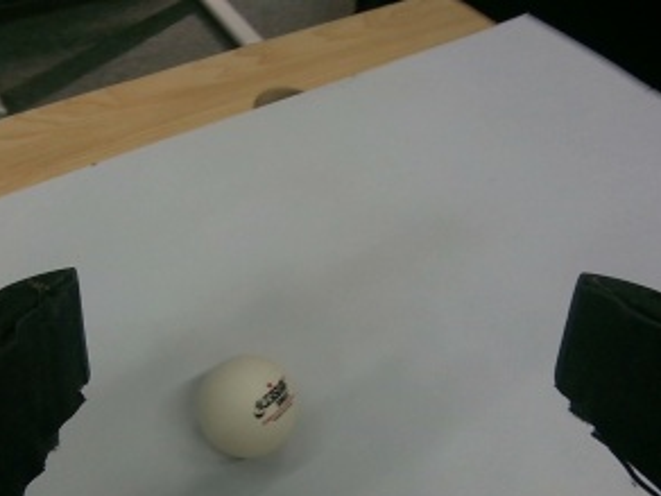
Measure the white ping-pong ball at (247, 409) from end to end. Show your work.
True span: about 3.7 cm
Edges: (247, 356), (247, 456)
Apparent span = 456 - 356 = 100 px
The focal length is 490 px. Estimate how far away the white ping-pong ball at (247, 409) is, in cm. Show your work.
Distance from the camera = focal length * true span / apparent span = 490 * 3.7 / 100 = 18.1 cm
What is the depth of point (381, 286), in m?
0.259
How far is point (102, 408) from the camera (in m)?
0.212
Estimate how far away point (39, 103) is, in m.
1.223
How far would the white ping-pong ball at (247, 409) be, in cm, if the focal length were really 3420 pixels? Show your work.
Distance from the camera = focal length * true span / apparent span = 3420 * 3.7 / 100 = 126.5 cm
